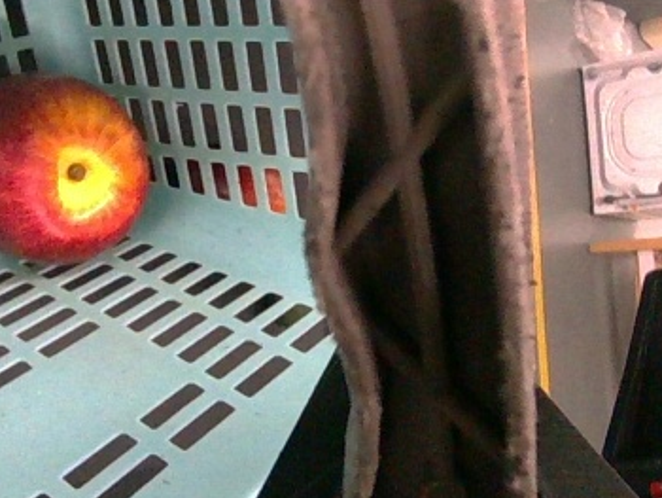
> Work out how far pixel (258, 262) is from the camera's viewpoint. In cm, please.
31.2 cm
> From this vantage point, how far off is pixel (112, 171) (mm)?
291 mm
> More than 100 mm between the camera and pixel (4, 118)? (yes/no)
yes
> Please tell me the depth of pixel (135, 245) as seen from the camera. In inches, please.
13.1 in
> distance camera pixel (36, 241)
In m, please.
0.281 m
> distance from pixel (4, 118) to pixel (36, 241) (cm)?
4.6 cm
